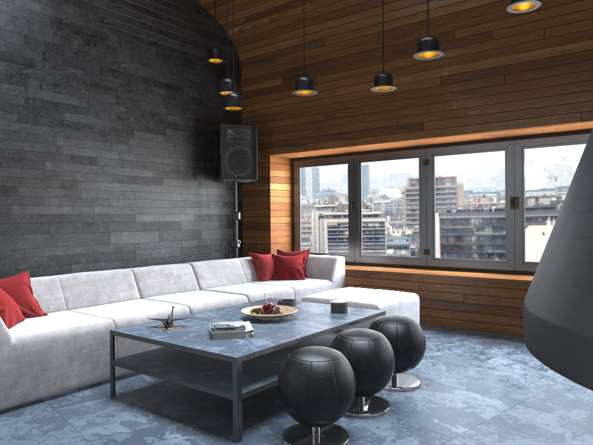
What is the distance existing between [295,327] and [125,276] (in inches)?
75.6

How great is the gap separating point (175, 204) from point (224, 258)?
3.48 feet

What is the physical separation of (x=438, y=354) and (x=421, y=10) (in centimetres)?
351

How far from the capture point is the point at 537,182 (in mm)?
5185

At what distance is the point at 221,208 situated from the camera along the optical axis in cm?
671

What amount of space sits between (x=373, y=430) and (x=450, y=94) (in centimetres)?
367

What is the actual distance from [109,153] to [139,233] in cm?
93

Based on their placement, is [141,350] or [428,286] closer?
[141,350]

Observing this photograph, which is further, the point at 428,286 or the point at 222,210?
the point at 222,210

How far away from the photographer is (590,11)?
4.47 meters

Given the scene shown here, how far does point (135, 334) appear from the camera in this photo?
3.13m

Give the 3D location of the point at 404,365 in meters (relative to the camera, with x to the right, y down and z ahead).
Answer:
(0.70, 0.93, 3.34)

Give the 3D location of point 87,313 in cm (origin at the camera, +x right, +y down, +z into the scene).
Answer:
(-157, 69, 385)

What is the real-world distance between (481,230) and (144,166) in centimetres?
377

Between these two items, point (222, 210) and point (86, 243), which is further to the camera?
point (222, 210)

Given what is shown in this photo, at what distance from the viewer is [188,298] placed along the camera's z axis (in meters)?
4.49

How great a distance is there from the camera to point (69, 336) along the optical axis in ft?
10.9

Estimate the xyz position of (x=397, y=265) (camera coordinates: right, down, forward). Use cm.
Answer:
(120, 53, 612)

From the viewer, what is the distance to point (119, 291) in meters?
4.39

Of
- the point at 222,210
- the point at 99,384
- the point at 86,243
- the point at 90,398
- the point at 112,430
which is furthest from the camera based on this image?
the point at 222,210

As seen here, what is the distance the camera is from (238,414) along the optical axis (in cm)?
260

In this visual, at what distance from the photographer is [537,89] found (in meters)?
4.74

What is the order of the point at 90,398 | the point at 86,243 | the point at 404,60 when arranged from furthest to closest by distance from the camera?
the point at 404,60
the point at 86,243
the point at 90,398
